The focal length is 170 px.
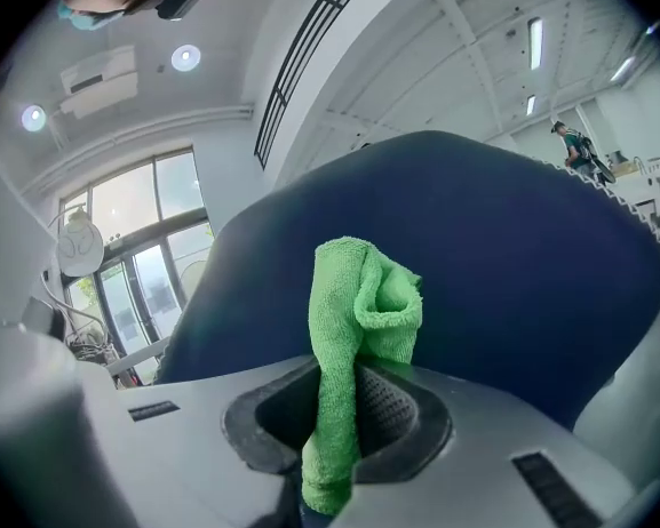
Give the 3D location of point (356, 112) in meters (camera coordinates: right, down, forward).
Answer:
(0.353, -2.204, 2.026)

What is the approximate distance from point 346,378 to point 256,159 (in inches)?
169.38

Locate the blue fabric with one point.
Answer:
(521,265)

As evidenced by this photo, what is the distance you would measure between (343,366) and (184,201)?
4.08 m

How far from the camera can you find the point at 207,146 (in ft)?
9.28

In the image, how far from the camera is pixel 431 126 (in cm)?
273.1

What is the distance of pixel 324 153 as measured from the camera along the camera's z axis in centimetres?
285.4

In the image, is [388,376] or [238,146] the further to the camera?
[238,146]

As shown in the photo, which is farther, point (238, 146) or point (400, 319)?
point (238, 146)

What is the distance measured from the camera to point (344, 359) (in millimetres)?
84

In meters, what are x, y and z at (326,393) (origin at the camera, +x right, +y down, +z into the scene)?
(-0.003, 0.073, 0.083)

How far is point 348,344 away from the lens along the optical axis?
0.08 meters

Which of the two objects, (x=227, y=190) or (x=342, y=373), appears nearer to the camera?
(x=342, y=373)

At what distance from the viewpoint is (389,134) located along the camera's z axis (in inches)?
108.31

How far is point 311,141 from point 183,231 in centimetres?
280.5

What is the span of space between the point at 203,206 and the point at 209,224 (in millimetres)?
509

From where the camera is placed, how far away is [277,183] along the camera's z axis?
2752mm

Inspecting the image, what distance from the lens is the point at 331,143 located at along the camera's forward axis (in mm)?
2616

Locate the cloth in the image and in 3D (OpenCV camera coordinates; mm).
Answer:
(359,311), at (14, 23, 82)
